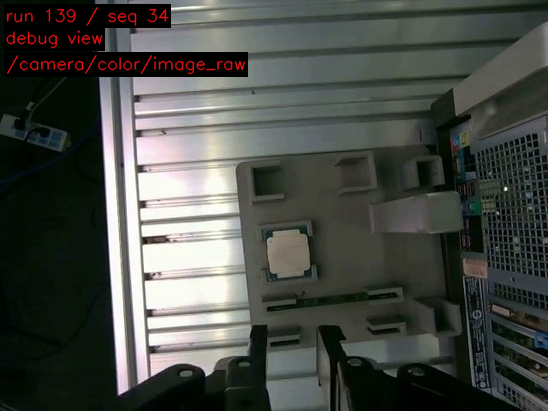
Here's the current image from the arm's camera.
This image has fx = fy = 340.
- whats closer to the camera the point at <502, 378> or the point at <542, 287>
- the point at <542, 287>
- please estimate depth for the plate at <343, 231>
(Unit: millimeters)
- 371 millimetres
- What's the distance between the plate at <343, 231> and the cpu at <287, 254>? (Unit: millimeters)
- 69 millimetres
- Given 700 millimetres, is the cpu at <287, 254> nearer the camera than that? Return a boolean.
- true
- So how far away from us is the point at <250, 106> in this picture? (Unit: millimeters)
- 382 millimetres
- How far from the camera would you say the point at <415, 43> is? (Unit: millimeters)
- 389 millimetres
